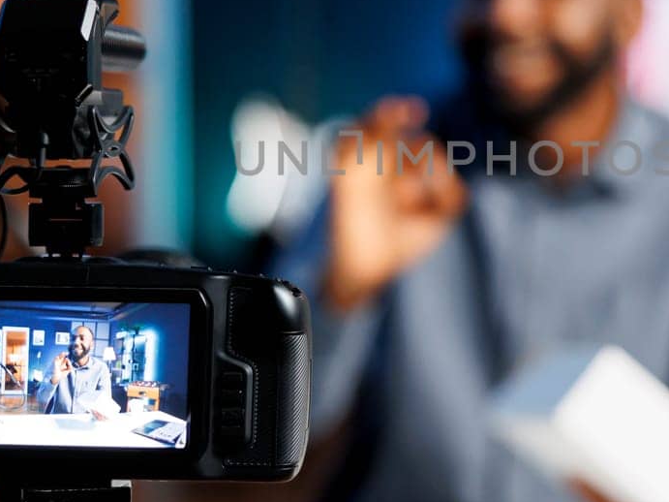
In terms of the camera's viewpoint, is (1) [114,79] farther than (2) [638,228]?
Yes

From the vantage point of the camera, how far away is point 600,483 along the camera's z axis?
126cm

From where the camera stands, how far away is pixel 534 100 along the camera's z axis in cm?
204

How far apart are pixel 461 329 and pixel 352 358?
0.50 feet

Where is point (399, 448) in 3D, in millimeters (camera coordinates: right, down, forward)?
(86, 258, 1894)

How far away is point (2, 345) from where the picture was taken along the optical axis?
89 centimetres

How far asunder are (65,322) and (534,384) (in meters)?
0.52

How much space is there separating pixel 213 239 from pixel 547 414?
118 inches

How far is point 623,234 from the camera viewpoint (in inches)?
76.5

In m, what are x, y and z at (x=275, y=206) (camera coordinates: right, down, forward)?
(-0.17, -0.13, 4.06)

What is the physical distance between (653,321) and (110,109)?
1.14 m

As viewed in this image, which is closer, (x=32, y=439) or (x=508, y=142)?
(x=32, y=439)

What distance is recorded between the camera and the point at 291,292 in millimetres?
892

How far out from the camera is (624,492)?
122cm

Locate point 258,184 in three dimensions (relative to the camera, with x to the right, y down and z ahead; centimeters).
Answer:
(-21, -19, 407)

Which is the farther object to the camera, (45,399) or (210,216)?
(210,216)

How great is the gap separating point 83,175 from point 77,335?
101 mm

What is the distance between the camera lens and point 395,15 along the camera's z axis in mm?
4100

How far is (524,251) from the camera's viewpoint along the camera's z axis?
196 cm

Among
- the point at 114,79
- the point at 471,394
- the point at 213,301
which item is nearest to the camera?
the point at 213,301

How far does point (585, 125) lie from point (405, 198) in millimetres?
355

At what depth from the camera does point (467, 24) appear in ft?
7.09

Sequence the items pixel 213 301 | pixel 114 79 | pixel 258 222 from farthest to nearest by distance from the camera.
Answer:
pixel 114 79, pixel 258 222, pixel 213 301
